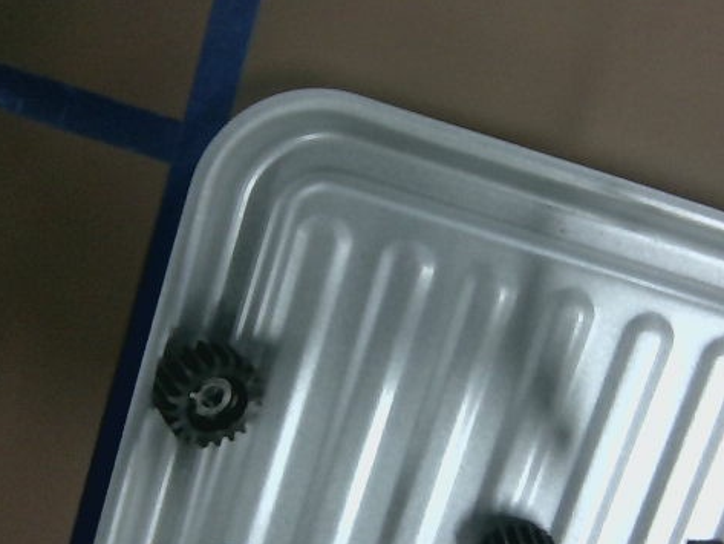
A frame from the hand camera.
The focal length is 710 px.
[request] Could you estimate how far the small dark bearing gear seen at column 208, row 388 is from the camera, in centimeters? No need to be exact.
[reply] 16
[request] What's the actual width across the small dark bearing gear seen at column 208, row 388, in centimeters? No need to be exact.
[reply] 2
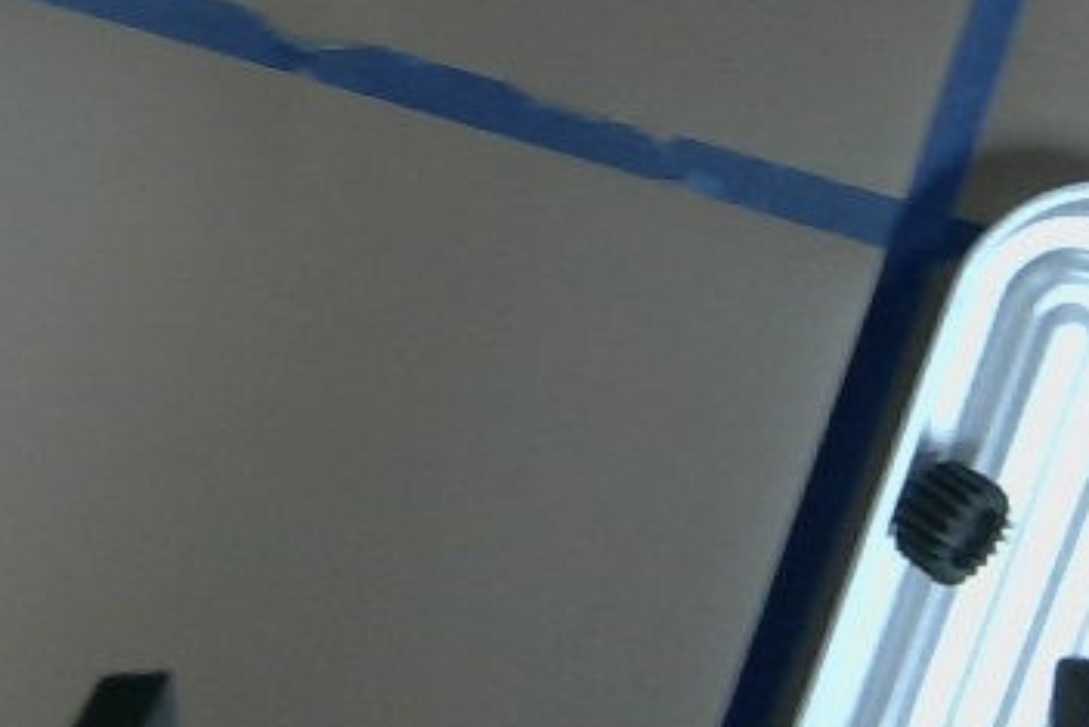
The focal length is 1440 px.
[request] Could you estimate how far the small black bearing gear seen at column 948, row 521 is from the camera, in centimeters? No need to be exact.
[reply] 27
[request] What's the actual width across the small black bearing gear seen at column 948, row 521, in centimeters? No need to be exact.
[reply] 2
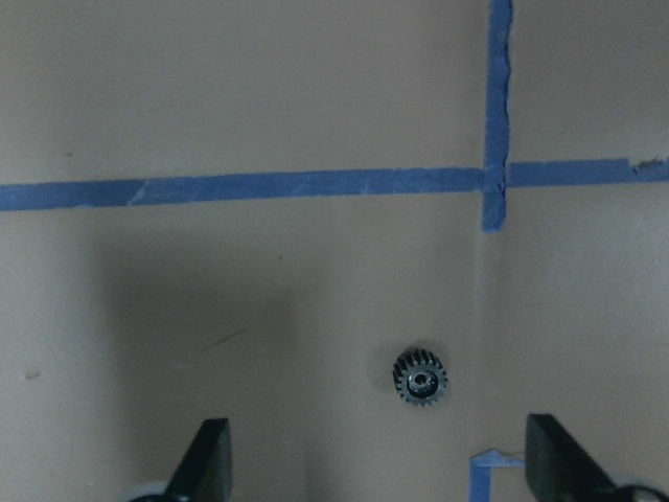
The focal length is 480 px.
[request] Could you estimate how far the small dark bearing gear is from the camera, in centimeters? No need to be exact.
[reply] 21
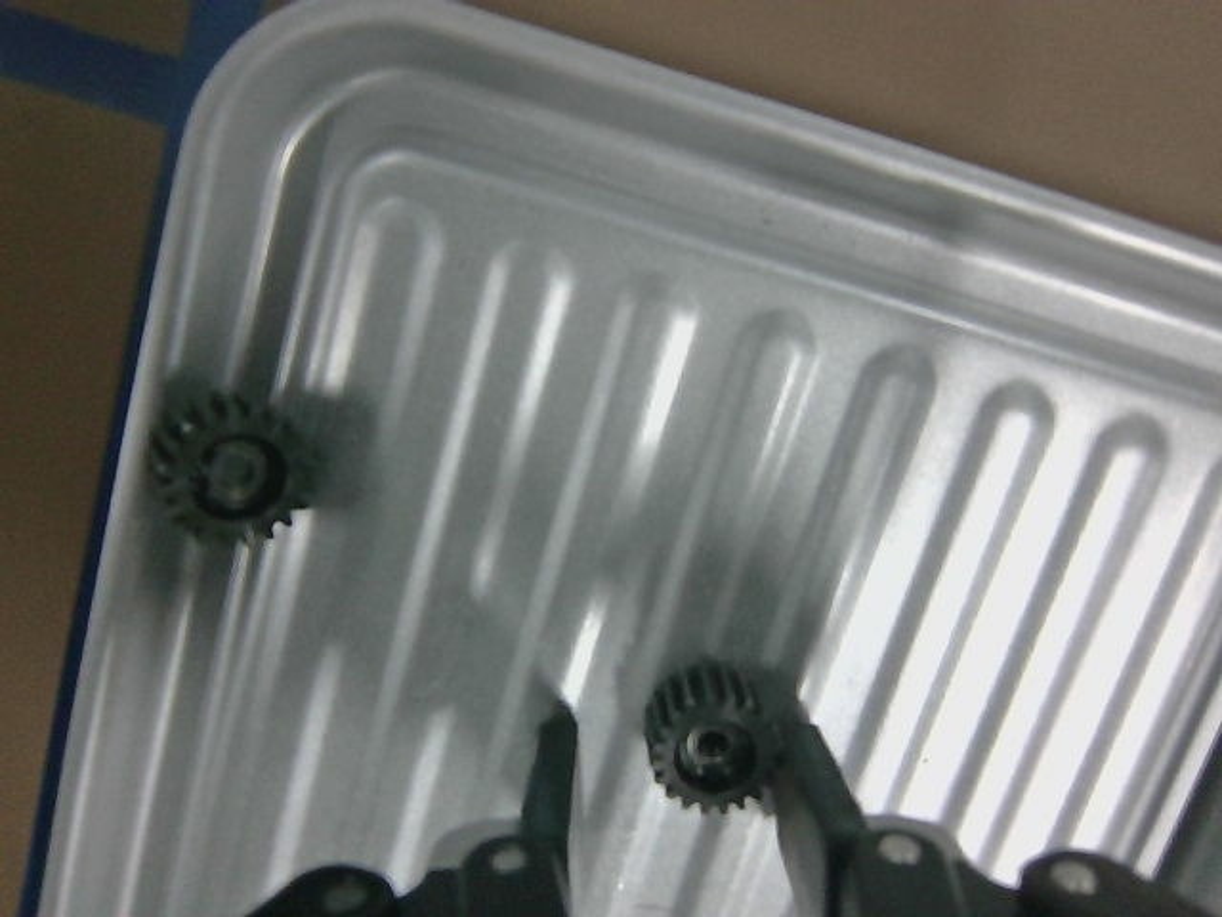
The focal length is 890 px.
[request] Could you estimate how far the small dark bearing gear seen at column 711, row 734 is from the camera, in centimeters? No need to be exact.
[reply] 14
